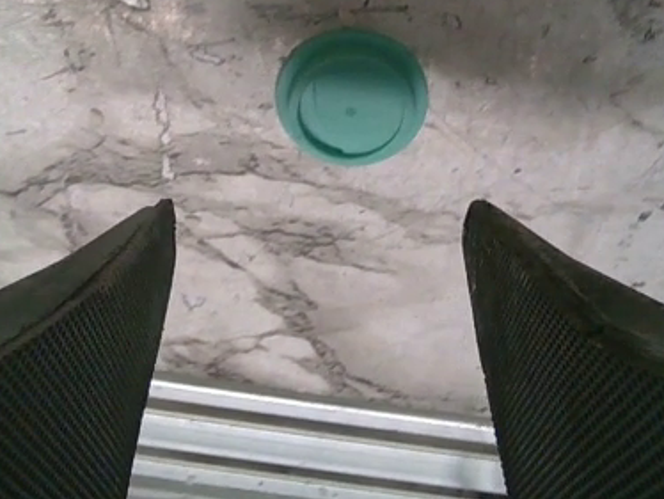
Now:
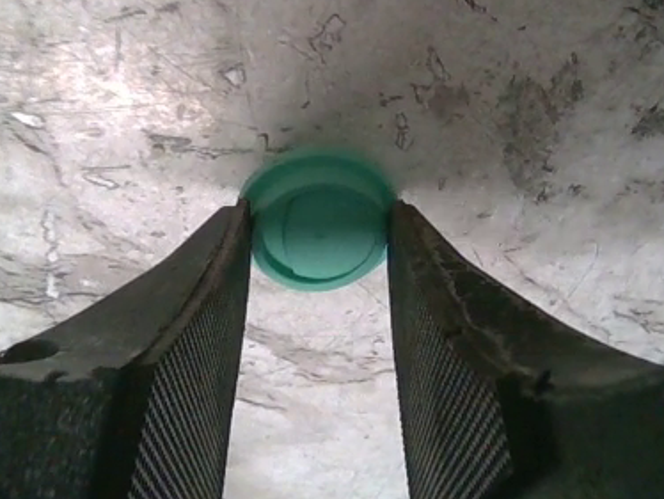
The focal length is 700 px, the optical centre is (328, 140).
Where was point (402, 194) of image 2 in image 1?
[505, 45]
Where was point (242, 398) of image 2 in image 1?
[352, 265]
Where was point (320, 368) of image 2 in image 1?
[429, 229]
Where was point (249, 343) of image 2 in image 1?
[359, 209]
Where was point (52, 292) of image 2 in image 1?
[167, 173]
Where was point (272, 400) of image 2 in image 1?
[383, 264]
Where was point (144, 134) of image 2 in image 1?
[247, 4]
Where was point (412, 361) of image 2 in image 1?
on the gripper
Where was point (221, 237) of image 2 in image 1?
on the gripper
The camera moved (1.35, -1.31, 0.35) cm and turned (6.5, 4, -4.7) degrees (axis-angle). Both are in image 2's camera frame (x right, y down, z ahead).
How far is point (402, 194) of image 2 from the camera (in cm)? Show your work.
Match in image 1: (505, 45)
Lens distortion: small
With the camera's turn undone = (505, 45) rotated by (-6.5, -4, 4.7) degrees = (456, 138)
Parallax in y = 138 − 194 = -56 px
Pixels from centre = 138 − 140 = -2 px
Depth = (focal length × move down − pixels from centre × move ahead) / parallax = (700 × (-1.31) − (-2) × 0.35) / (-56) = (-917 − (-0.7)) / (-56) = -916.3 / (-56) = 16.4 cm
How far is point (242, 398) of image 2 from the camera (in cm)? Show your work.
Match in image 1: (352, 265)
Lens distortion: small
With the camera's turn undone = (352, 265) rotated by (-6.5, -4, 4.7) degrees = (289, 349)
Parallax in y = 349 − 398 = -49 px
Pixels from centre = 349 − 140 = 209 px
Depth = (focal length × move down − pixels from centre × move ahead) / parallax = (700 × (-1.31) − 209 × 0.35) / (-49) = (-917 − 73.15) / (-49) = -990.15 / (-49) = 20.2 cm
